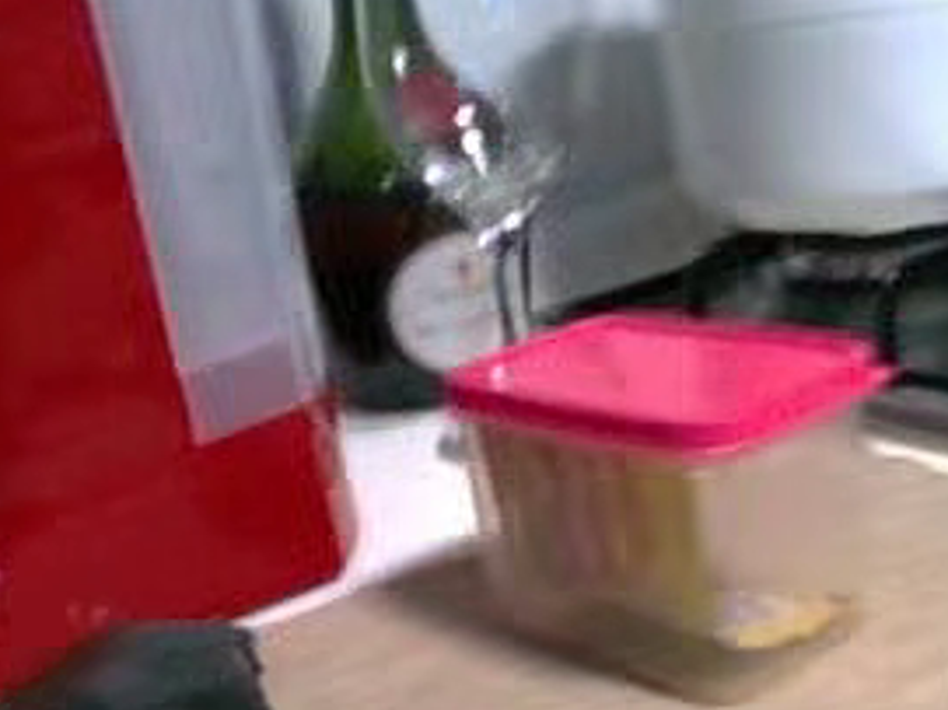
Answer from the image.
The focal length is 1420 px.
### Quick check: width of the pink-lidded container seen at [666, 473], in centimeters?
A grasp on the pink-lidded container seen at [666, 473] requires a jaw opening of about 8.9 centimeters.

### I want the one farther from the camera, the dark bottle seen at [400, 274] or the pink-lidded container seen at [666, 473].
Of the two, the dark bottle seen at [400, 274] and the pink-lidded container seen at [666, 473], the farther is the dark bottle.

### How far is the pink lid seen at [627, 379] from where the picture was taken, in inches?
The range from the camera to the pink lid seen at [627, 379] is 12.7 inches.

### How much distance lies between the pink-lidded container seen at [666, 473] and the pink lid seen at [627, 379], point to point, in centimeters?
The distance separating the pink-lidded container seen at [666, 473] and the pink lid seen at [627, 379] is roughly 3.6 centimeters.

